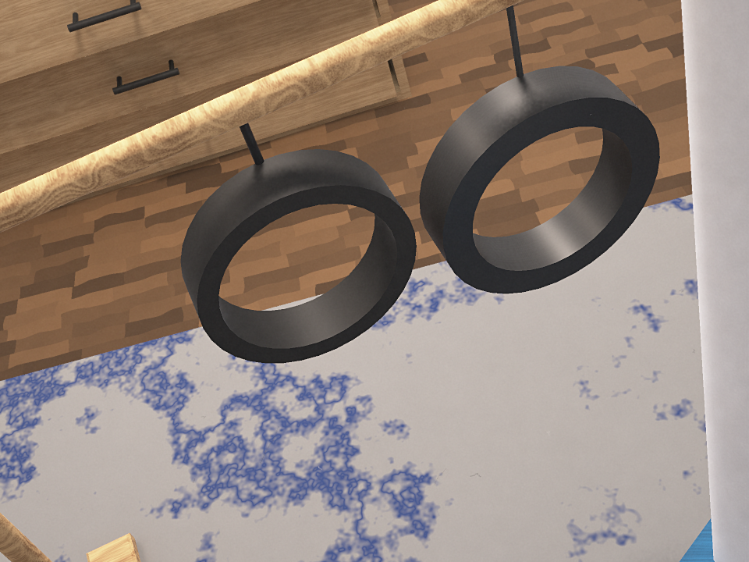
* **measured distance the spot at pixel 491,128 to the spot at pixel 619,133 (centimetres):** 5.8
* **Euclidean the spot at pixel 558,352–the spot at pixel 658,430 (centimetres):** 8.6
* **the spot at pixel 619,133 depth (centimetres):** 43.0
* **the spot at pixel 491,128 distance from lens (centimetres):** 41.0
